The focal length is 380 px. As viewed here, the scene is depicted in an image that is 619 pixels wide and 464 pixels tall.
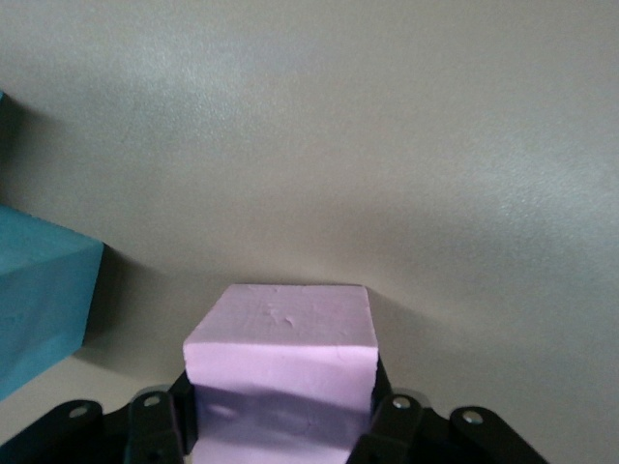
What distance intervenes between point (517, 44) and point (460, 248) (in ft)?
0.283

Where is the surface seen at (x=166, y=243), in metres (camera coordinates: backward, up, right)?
(-0.176, -0.003, -0.069)

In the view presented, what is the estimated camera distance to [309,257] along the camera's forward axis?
0.566ft

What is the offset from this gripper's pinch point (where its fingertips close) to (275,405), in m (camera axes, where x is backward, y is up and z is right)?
(0.038, 0.005, -0.002)

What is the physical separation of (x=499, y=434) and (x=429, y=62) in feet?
0.445

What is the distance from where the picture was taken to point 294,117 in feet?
0.529

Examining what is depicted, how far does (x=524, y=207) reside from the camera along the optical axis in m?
0.162

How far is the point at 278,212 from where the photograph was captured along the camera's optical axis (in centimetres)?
17.0

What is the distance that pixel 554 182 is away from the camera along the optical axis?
0.159 metres

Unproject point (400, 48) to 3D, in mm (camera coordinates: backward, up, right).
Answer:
(-153, 77, 36)

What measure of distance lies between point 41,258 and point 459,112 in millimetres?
178

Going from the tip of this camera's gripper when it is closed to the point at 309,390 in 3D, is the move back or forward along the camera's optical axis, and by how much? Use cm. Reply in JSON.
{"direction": "back", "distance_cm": 4.0}

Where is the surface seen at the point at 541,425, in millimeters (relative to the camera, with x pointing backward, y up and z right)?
(-181, -93, 111)

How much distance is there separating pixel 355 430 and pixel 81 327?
0.466 feet

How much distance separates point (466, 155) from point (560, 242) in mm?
57

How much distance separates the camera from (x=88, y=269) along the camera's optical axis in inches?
6.83

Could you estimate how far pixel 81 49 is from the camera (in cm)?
16.2

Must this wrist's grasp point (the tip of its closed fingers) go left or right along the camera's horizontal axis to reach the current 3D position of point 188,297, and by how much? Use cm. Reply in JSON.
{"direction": "left", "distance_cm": 5.0}

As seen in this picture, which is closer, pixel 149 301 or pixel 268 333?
pixel 268 333

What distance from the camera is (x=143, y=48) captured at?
0.160 meters

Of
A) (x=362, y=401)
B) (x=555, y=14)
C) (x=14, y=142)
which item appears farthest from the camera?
(x=14, y=142)

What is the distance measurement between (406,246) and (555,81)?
9.0 cm

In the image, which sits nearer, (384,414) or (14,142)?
(384,414)

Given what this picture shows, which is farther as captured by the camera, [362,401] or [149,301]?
[149,301]

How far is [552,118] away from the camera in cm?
15.4

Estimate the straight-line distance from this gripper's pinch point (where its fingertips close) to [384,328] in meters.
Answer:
0.050

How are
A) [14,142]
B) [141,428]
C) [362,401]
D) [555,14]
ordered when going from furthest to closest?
[14,142], [555,14], [362,401], [141,428]
